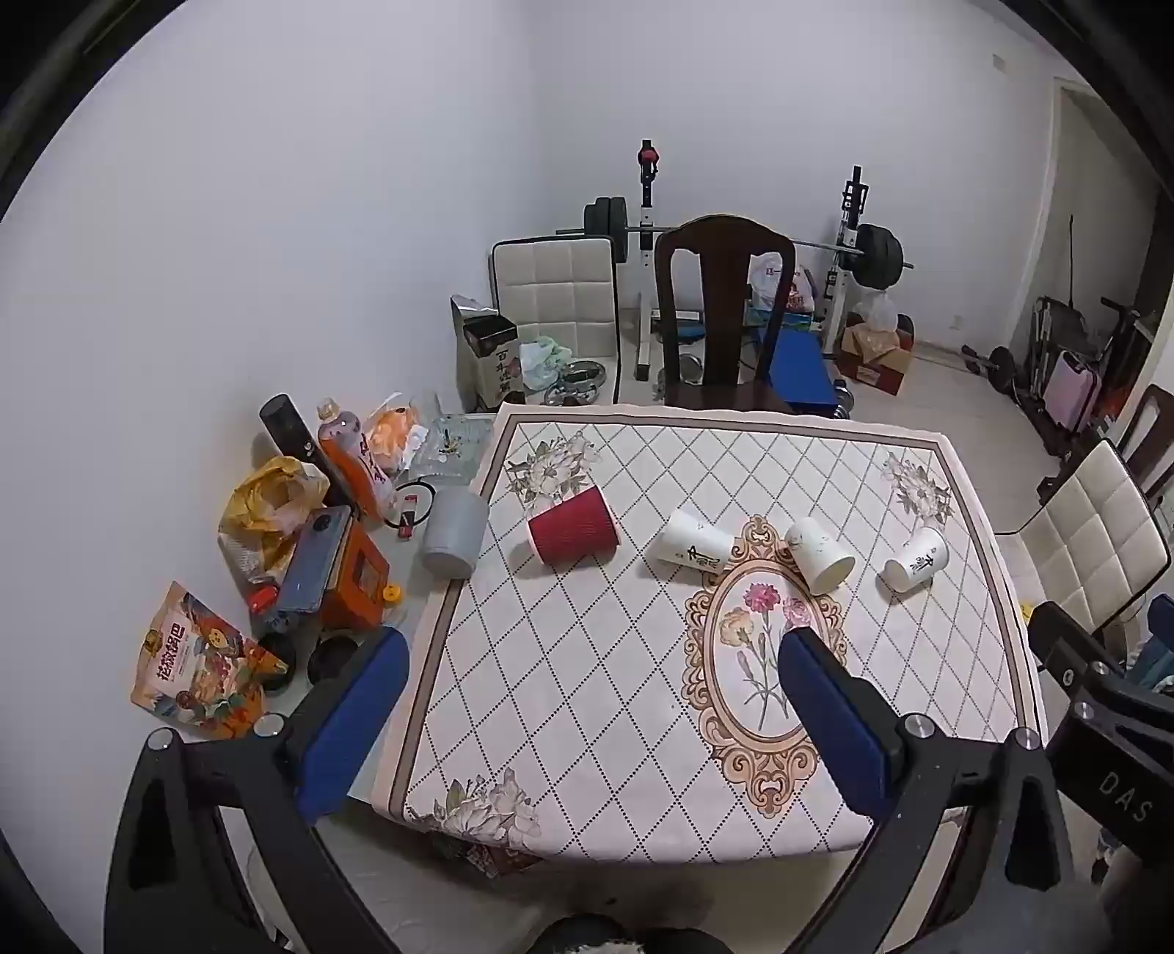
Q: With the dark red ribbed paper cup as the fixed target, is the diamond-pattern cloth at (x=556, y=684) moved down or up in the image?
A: Up.
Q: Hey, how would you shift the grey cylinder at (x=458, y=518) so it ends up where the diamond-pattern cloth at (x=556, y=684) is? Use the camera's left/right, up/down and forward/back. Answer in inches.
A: Right 5.4 inches; down 7.7 inches; back 3.4 inches.
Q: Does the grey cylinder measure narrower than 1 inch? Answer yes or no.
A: No.
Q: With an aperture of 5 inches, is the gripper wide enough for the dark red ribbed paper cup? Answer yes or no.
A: Yes.
